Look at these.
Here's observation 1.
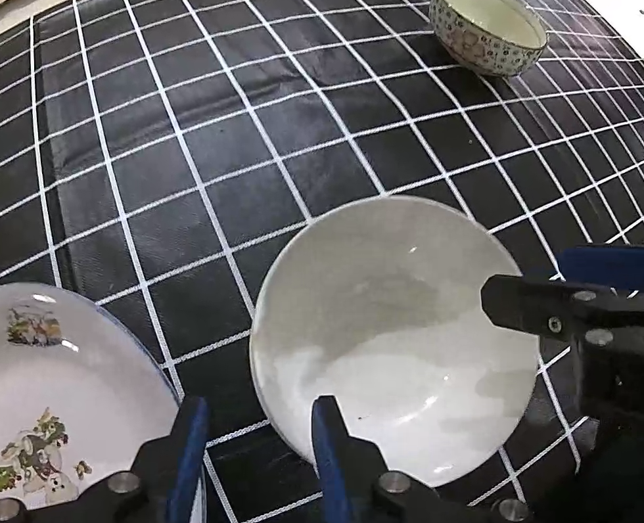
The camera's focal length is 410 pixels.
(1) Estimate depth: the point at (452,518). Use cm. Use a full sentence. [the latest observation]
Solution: The z-distance from the camera to the point at (452,518) is 6.7cm.
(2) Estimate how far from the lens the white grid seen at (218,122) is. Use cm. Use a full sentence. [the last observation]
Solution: The distance from the camera to the white grid seen at (218,122) is 24.9cm.
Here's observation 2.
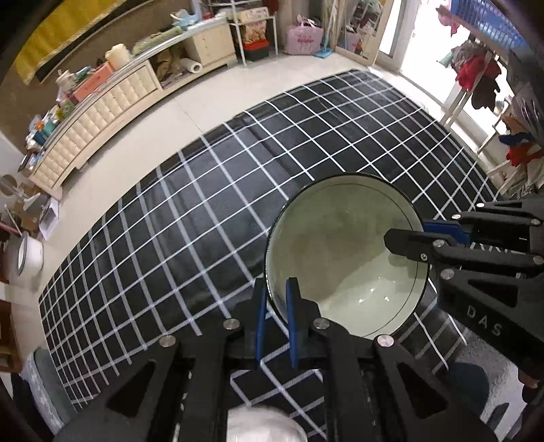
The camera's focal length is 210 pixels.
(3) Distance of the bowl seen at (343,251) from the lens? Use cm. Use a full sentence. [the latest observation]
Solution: In camera coordinates, the bowl seen at (343,251) has a depth of 15.1cm.
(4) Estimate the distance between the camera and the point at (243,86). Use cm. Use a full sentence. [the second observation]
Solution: The point at (243,86) appears at a camera distance of 106.8cm.
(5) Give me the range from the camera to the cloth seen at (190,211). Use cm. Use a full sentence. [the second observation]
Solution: The cloth seen at (190,211) appears at a camera distance of 29.4cm.
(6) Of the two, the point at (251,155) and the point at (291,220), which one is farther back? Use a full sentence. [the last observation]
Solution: In terms of distance to the camera, between the point at (251,155) and the point at (291,220) the larger belongs to the point at (251,155).
